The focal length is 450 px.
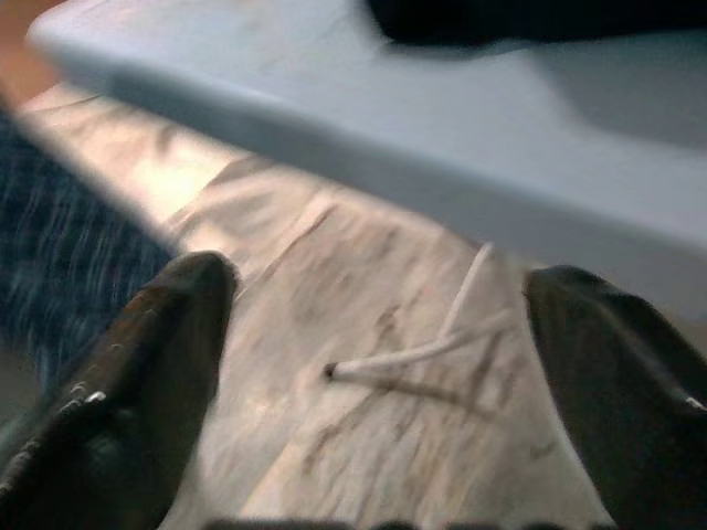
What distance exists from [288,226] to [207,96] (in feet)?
3.17

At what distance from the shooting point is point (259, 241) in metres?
1.18

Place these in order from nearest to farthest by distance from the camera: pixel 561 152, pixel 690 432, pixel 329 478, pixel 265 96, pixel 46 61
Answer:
pixel 690 432 < pixel 561 152 < pixel 265 96 < pixel 46 61 < pixel 329 478

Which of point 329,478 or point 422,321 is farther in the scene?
point 422,321

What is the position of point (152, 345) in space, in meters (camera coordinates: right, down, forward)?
(-0.028, 0.012, 0.064)

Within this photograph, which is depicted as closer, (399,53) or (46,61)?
(399,53)

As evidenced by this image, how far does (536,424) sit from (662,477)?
0.88 m

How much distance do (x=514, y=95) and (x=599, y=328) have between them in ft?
0.57

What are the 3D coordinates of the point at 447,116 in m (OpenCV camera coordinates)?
(0.045, -0.067, 0.209)

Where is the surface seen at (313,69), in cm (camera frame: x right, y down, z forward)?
(-2.1, -10.4, 24.5)

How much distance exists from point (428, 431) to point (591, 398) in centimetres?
82.9

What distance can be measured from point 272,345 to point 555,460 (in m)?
0.59

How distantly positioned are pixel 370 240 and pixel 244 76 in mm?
909

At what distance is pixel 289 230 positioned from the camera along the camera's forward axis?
1.20 metres

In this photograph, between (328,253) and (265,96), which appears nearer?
(265,96)

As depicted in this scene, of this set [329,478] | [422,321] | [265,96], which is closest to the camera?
[265,96]

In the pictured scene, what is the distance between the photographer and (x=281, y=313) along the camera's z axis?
1030 mm

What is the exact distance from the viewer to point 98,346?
63 mm

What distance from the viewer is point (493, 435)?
2.731ft

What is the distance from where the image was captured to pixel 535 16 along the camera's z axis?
0.23 meters

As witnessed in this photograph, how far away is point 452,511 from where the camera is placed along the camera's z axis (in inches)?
30.10

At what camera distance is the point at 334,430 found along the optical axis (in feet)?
2.81

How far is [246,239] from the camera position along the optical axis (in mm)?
1189
